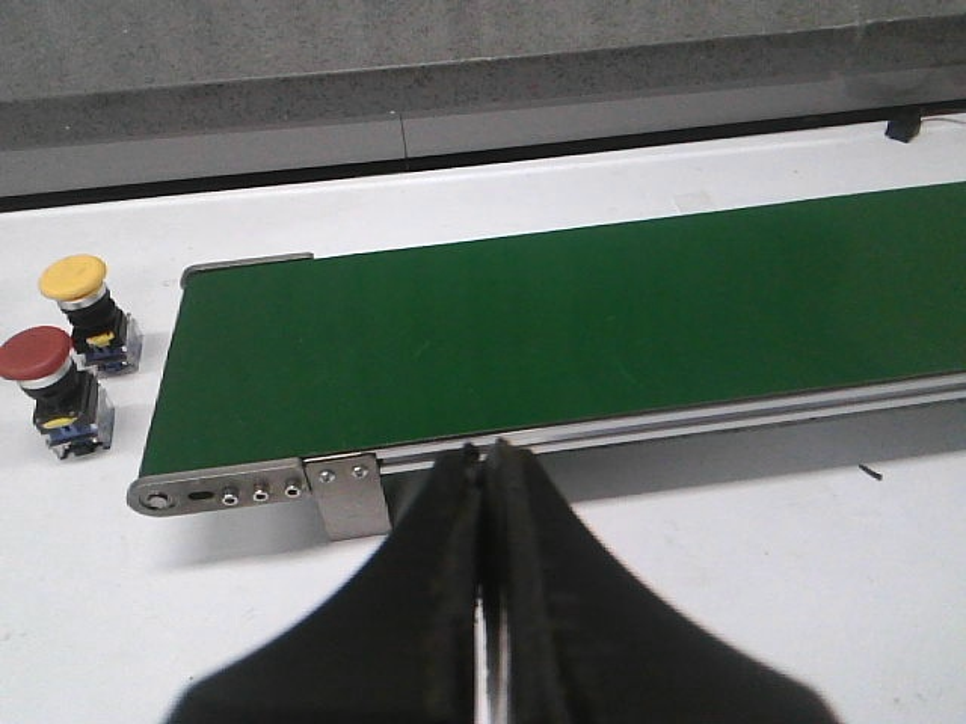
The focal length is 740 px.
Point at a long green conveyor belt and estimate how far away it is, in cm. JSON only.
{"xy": [381, 353], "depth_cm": 39.3}
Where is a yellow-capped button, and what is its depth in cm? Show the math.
Pixel: (71, 278)
Edge pixels: (41, 278), (103, 278)
Span in the image = 103 - 41 = 62 px
Actual span ~ 3.6 cm
Depth = focal length * actual span / span in the image = 740 * 3.6 / 62 = 43.0 cm
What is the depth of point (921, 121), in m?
0.67
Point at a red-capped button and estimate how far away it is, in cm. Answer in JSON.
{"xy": [35, 353], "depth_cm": 39.4}
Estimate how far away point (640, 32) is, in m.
0.60
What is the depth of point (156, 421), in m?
0.36
